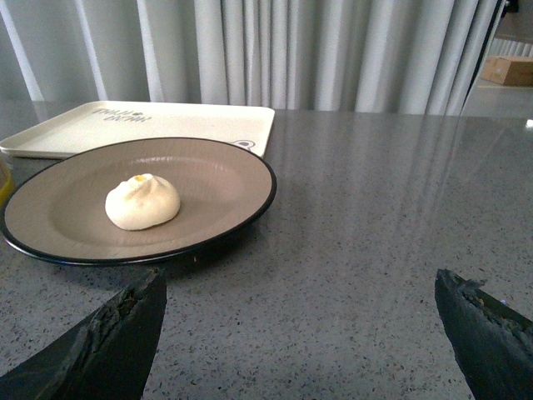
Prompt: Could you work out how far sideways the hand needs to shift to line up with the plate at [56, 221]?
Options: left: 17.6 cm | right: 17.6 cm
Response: left: 17.6 cm

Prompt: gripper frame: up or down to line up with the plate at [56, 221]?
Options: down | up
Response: down

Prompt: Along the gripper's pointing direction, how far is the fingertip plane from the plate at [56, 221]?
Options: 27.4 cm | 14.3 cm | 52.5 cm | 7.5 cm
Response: 14.3 cm

